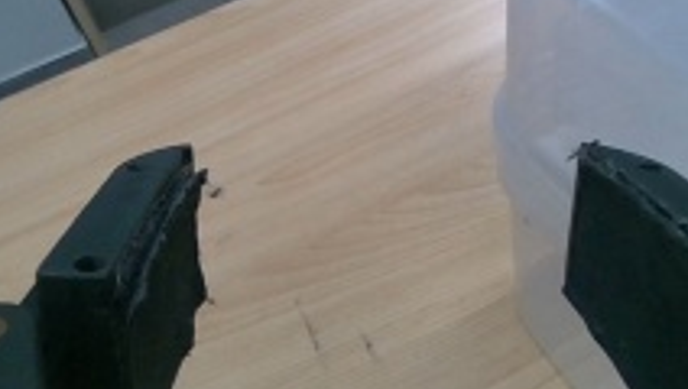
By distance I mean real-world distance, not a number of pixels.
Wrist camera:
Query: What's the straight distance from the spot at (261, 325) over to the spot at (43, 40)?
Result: About 126.1 cm.
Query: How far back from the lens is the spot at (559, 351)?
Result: Maybe 28.5 cm.
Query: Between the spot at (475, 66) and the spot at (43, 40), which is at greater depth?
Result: Looks like the spot at (43, 40).
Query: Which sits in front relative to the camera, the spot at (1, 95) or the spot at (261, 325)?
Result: It looks like the spot at (261, 325) is nearer.
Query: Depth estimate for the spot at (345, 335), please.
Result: It's 31.9 cm away.
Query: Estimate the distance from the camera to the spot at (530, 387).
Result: The spot at (530, 387) sits about 29.0 cm away.
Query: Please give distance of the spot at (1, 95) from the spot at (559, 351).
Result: My estimate is 141.0 cm.
